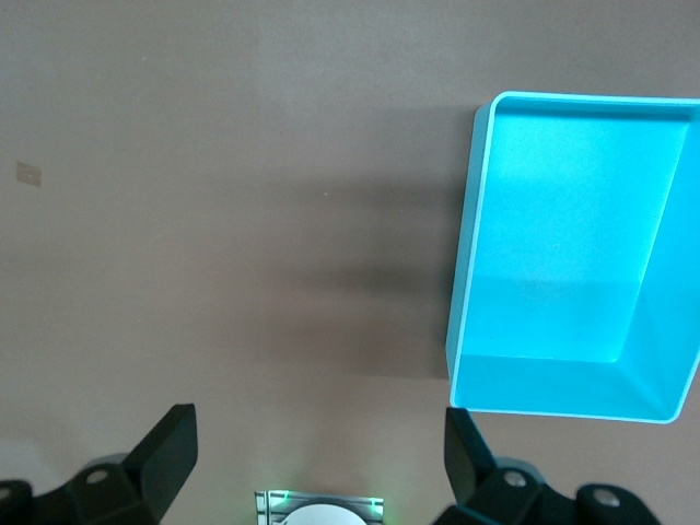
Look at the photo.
Is point 96,16 nearer than 99 cm to the camera or not?
Yes.

Is point 515,143 nearer than 30 cm to the camera or not?
No.

Is point 491,190 nearer than 20 cm to the camera or not?
No.

Is point 42,202 nearer than 100 cm to the camera or not?
Yes.

